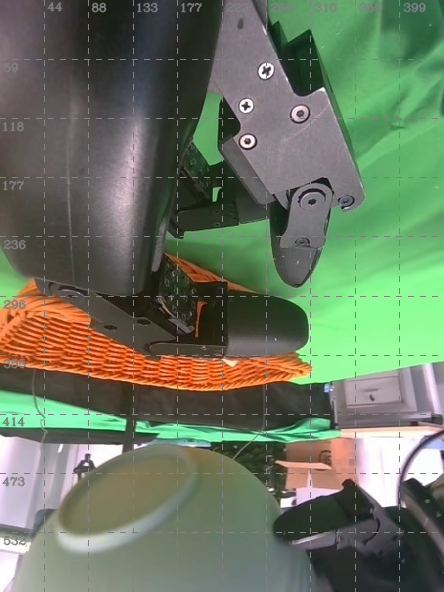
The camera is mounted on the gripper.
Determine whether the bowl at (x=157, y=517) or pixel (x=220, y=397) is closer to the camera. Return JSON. {"value": "bowl at (x=157, y=517)"}
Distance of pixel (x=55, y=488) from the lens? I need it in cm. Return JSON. {"value_cm": 138.5}
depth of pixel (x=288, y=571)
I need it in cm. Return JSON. {"value_cm": 20.9}
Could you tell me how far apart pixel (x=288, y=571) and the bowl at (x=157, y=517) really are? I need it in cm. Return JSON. {"value_cm": 8.3}
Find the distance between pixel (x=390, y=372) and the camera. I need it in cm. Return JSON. {"value_cm": 199.9}
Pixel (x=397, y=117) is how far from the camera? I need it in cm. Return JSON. {"value_cm": 18.3}
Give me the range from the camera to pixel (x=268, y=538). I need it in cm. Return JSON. {"value_cm": 21.7}
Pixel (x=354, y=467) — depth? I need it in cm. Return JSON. {"value_cm": 218.2}
